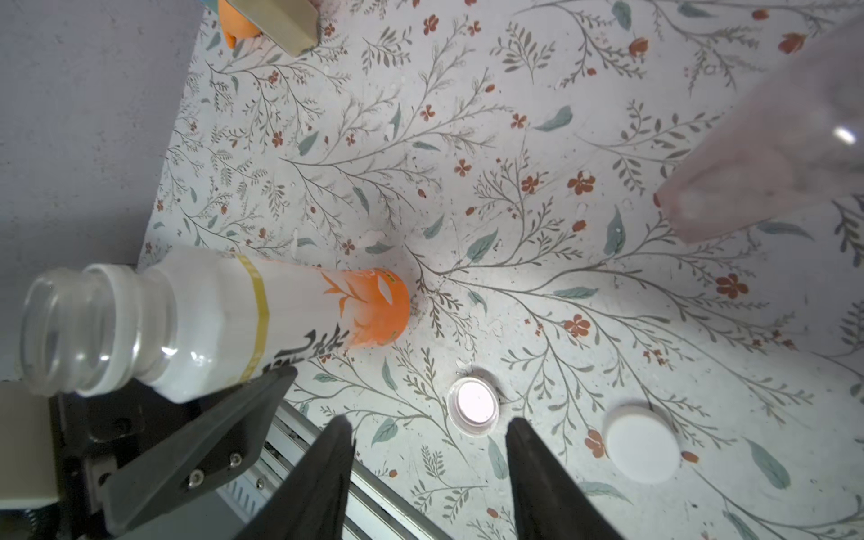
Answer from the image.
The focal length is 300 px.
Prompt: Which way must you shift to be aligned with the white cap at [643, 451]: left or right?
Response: Right.

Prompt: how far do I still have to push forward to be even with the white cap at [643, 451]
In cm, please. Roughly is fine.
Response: The white cap at [643, 451]: 6 cm.

